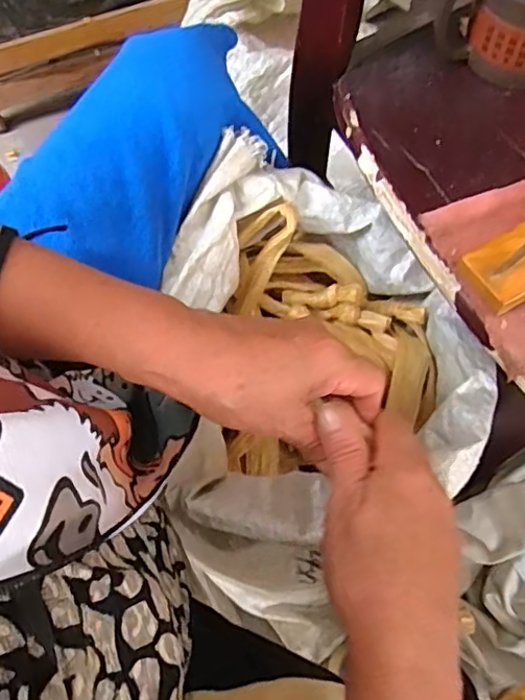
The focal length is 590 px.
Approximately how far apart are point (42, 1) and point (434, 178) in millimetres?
1008

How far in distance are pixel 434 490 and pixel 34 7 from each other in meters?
1.226

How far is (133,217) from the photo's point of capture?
1.450ft

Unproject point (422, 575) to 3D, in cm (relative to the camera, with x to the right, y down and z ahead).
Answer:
(7.2, 10.1, 26.4)

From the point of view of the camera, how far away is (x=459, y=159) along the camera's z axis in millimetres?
474

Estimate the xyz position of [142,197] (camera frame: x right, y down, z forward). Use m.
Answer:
(-0.089, -0.114, 0.442)

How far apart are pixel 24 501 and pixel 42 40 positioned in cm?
91.7

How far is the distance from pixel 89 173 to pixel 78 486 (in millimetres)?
283

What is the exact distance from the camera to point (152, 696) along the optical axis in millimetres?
253

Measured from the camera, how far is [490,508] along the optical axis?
1.868ft

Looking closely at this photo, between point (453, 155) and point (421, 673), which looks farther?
point (453, 155)

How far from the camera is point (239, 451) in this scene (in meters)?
0.480

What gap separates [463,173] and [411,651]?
358 millimetres

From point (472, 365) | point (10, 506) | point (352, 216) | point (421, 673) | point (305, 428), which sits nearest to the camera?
point (10, 506)

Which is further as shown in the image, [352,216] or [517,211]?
[352,216]

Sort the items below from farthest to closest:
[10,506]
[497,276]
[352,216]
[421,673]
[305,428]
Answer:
[352,216] > [497,276] > [305,428] > [421,673] > [10,506]

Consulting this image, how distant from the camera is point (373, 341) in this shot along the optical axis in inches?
20.83

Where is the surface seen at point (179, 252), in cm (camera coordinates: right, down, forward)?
(-6.7, -7.8, 47.8)

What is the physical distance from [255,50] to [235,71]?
0.042m

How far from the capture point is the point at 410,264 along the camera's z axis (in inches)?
20.89

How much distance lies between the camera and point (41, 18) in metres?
1.158

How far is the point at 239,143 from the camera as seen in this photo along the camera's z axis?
1.565ft

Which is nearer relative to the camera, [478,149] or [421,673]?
[421,673]
